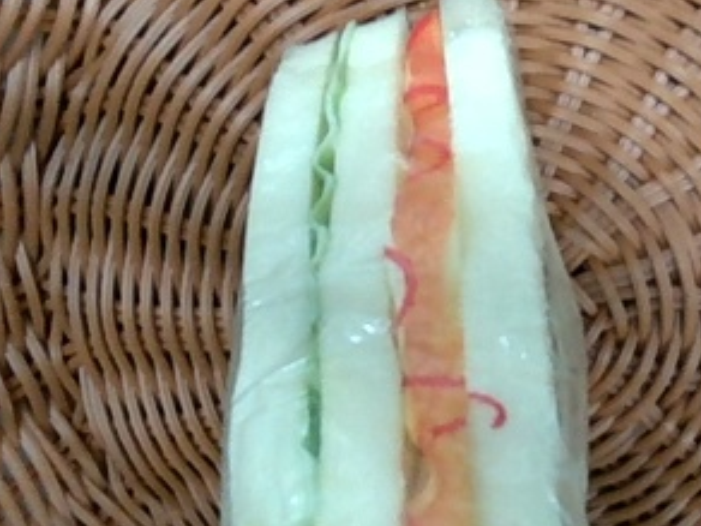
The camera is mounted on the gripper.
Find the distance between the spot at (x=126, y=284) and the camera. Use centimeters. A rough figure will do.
23 cm, roughly.
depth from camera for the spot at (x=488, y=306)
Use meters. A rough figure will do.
0.14 m.
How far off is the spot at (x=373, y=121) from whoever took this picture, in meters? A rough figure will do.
Looks like 0.17 m.
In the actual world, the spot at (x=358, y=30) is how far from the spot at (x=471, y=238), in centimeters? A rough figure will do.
It's about 6 cm.
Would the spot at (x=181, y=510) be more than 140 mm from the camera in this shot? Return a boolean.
true
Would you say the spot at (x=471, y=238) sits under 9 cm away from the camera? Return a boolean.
false
